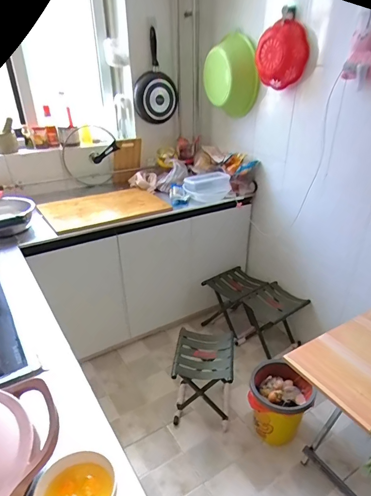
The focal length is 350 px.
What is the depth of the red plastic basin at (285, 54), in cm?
154.9
